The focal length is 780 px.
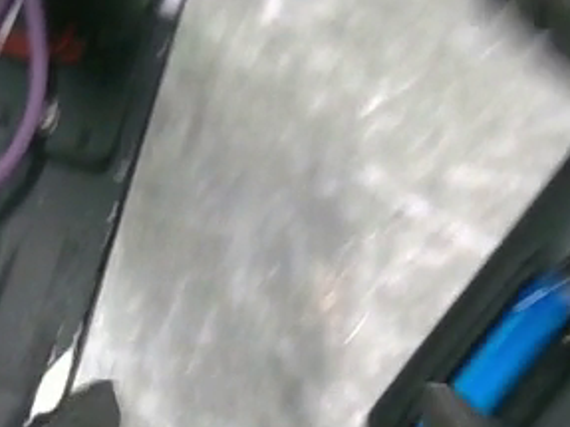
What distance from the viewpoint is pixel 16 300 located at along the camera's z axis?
1.195 feet

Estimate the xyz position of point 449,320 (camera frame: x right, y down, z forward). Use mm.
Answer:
(38, 25, 179)

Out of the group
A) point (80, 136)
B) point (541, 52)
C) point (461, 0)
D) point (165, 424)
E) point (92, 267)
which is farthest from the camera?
point (461, 0)

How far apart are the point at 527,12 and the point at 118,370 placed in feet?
0.799

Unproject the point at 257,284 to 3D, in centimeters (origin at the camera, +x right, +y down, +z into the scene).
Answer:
(-1.4, 3.7, 39.7)

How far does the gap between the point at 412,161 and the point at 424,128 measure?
2.7cm

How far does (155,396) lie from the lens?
0.357 m

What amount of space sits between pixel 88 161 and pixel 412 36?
0.221 m

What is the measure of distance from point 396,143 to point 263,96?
81mm

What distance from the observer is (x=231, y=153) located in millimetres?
433

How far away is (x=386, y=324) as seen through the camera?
40.0cm

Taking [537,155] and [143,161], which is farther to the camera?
[537,155]

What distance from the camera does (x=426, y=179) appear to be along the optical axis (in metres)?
0.452

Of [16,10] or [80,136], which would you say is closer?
[80,136]

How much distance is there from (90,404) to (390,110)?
0.364 metres

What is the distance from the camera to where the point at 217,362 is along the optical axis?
1.218ft

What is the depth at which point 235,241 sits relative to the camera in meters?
0.406

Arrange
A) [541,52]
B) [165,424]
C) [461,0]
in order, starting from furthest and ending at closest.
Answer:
[461,0], [165,424], [541,52]

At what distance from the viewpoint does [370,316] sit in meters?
0.401

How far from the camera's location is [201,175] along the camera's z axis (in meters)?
0.422

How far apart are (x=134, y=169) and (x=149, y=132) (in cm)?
2.4

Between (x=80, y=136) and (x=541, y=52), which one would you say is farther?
(x=80, y=136)

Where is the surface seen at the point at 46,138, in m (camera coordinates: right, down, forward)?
(-0.121, -0.038, 0.405)
